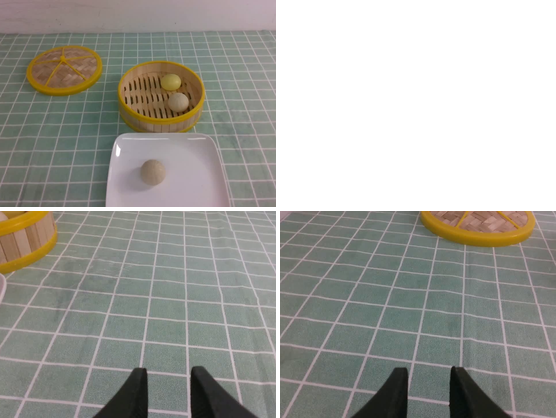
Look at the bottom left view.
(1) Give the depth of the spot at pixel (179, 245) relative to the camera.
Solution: 0.43 m
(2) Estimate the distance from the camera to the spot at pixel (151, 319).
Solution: 0.30 m
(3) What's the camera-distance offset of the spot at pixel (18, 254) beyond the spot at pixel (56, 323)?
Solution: 0.07 m
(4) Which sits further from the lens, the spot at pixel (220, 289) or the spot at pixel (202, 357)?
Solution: the spot at pixel (220, 289)
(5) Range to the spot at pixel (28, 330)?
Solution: 0.29 m
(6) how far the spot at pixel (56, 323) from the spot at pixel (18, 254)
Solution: 0.13 m
